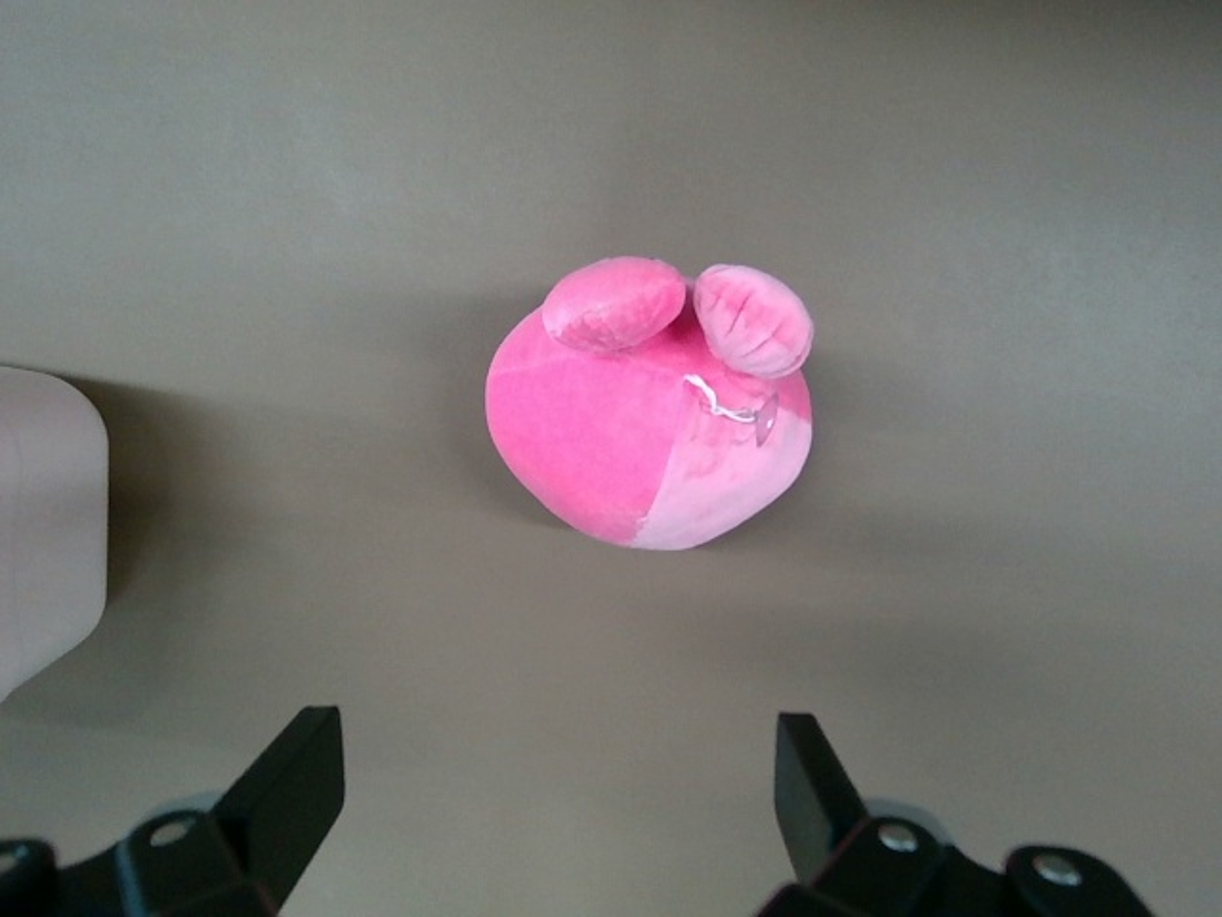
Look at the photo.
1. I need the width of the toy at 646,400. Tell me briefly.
For the toy at 646,400, the width is 7.0 inches.
